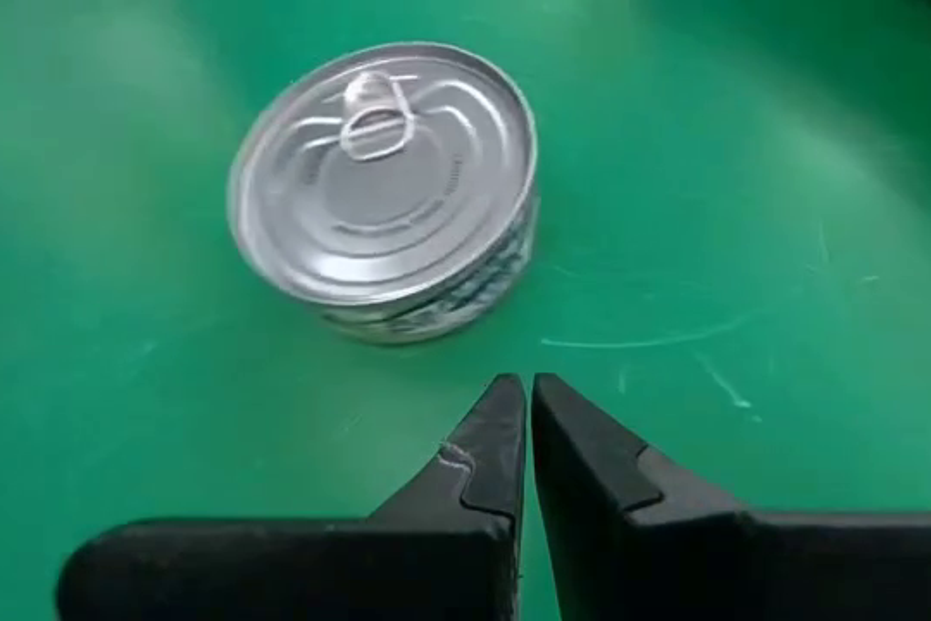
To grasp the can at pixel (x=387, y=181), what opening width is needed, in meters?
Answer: 0.083 meters.
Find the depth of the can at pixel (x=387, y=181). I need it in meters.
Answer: 0.149 meters.
